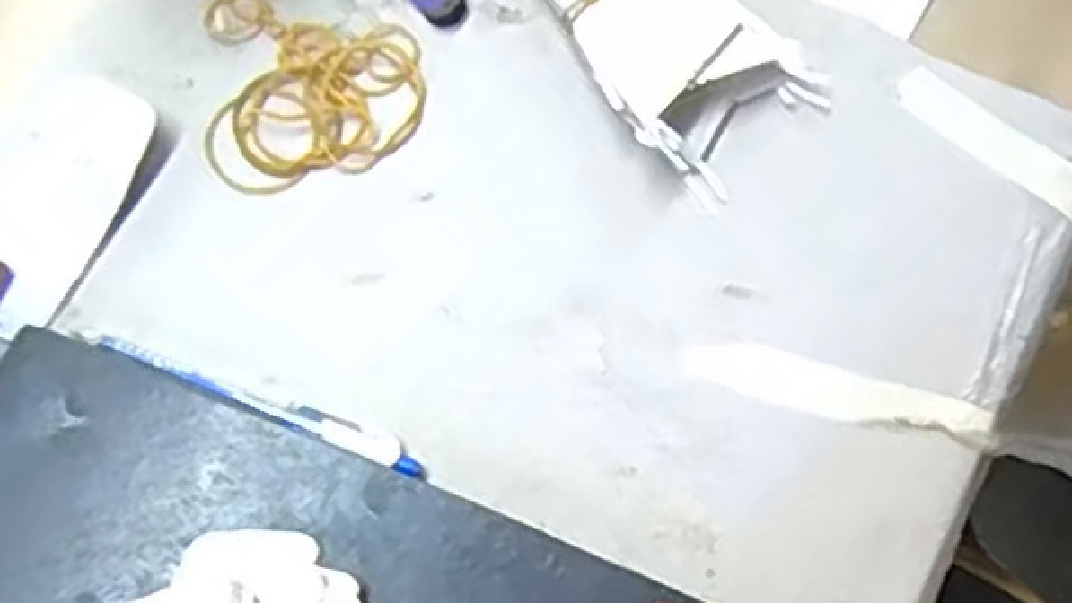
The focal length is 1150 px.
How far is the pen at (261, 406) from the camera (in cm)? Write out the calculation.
Edges: (78, 332), (426, 475)
Physical size across the view ~ 13.7 cm
Size in pixels = sqrt((426 - 78)**2 + (475 - 332)**2) = 376 px
Distance = focal length * physical size / size in pixels = 1150 * 13.7 / 376 = 41.9 cm
